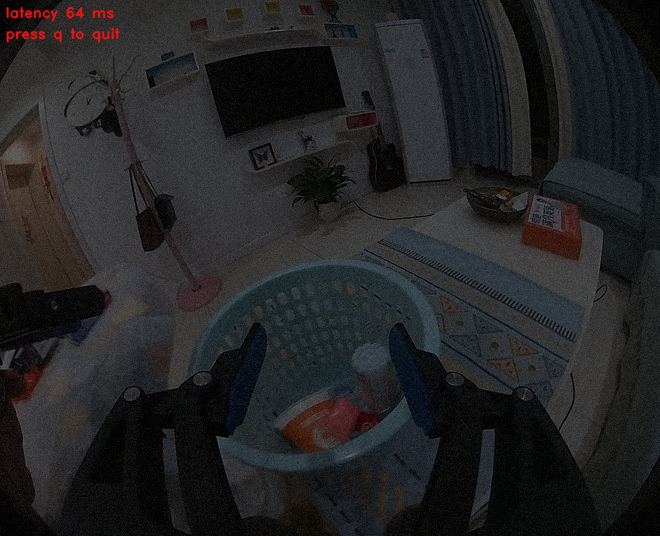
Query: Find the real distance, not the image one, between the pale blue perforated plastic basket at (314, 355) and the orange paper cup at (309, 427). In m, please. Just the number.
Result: 0.13
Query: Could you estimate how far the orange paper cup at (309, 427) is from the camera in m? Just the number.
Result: 0.31
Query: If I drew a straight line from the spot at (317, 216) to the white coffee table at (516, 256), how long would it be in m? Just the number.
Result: 1.72
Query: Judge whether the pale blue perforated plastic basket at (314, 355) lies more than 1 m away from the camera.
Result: no
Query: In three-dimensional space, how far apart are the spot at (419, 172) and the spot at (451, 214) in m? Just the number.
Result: 1.62
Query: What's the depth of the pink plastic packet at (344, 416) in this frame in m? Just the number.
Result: 0.32
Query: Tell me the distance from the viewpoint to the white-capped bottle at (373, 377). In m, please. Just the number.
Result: 0.29
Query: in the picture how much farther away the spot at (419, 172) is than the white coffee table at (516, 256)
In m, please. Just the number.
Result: 1.66
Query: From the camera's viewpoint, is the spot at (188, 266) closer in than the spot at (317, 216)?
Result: yes
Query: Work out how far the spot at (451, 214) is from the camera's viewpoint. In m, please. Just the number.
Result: 0.87
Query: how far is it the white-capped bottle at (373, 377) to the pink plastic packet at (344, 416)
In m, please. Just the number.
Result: 0.10
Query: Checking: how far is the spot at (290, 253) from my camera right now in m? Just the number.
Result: 1.77
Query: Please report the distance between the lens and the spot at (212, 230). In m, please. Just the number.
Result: 1.71
